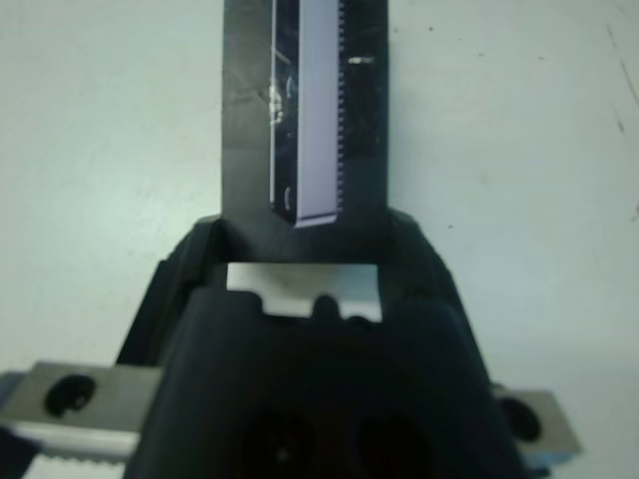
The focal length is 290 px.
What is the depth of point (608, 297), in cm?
13.2
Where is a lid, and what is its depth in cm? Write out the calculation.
Position in the image: (304, 109)
Opposite edges: (223, 131), (386, 131)
Size in pixels = 386 - 223 = 163 px
Actual size ~ 5.4 cm
Distance = focal length * actual size / size in pixels = 290 * 5.4 / 163 = 9.6 cm
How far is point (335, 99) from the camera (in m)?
0.095
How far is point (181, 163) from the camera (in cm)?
14.2
